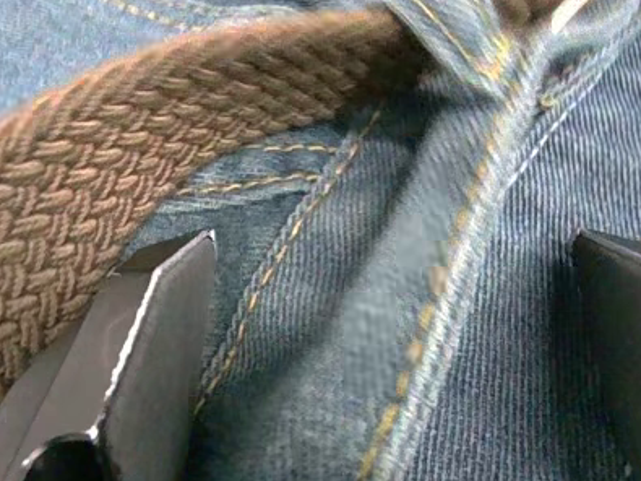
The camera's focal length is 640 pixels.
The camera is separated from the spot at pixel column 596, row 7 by 116 mm.
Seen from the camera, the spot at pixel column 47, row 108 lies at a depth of 83 mm.
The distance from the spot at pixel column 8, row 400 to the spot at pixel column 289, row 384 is 36 mm.
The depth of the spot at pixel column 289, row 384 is 87 mm.
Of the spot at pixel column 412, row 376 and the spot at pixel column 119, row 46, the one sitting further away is the spot at pixel column 119, row 46.
